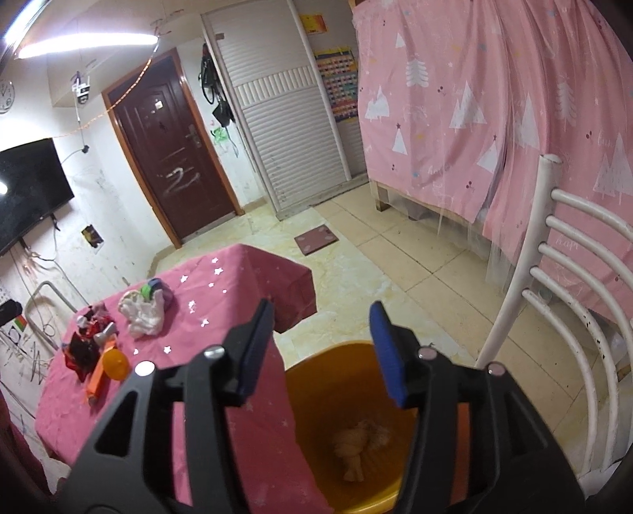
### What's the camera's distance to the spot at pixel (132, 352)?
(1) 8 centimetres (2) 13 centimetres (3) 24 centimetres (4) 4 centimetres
3

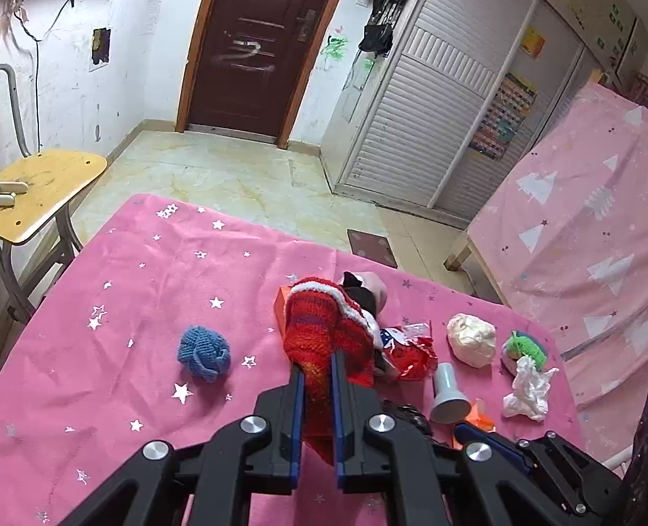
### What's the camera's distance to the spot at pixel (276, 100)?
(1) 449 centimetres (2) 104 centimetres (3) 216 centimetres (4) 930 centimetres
3

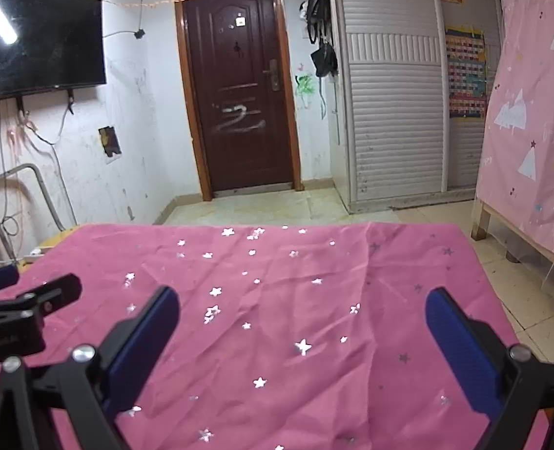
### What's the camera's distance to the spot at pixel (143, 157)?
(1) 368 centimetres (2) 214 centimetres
2

